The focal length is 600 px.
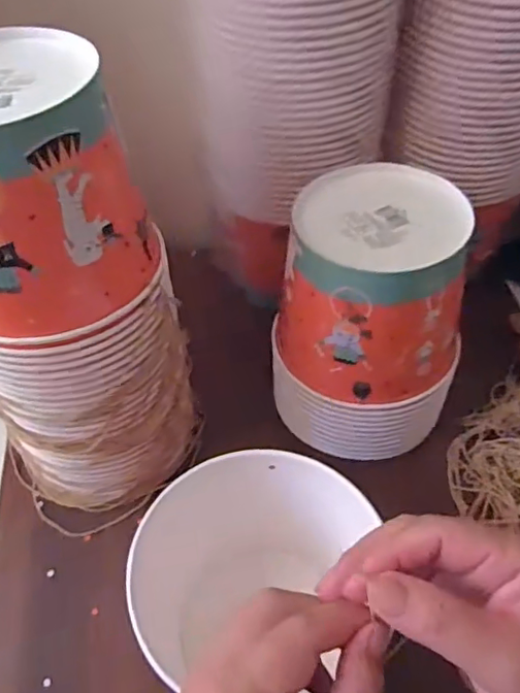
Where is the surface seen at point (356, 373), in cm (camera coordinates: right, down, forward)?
(7.6, 2.2, 47.3)

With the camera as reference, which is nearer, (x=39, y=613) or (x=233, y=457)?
(x=233, y=457)

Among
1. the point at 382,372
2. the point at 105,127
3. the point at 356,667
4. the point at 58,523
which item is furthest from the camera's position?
the point at 58,523

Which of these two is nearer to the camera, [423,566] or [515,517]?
[423,566]

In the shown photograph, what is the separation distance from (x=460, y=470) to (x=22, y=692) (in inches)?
15.98

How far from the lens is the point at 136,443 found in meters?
0.47

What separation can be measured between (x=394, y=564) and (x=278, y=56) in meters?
0.39

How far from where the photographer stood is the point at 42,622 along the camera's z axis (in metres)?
0.46

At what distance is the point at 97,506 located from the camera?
53.0 centimetres

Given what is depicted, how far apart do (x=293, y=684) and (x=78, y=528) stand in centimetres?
34.8

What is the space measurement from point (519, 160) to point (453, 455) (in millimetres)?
270

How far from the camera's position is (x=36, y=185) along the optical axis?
12.93 inches

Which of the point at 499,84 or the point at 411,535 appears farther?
the point at 499,84

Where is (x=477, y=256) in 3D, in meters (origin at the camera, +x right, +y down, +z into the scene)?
(0.237, -0.098, 0.670)

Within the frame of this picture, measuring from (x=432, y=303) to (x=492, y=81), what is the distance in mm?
209

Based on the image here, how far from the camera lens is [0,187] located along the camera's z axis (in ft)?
1.03

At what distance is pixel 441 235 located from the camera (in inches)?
17.03

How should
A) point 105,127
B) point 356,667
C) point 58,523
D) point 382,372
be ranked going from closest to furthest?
point 356,667 → point 105,127 → point 382,372 → point 58,523

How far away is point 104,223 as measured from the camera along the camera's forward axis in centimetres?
35.7

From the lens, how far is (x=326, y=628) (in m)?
0.23

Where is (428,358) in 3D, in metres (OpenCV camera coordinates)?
(0.130, 0.010, 0.468)

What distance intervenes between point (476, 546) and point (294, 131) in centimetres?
38.5

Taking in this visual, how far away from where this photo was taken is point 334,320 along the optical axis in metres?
0.44
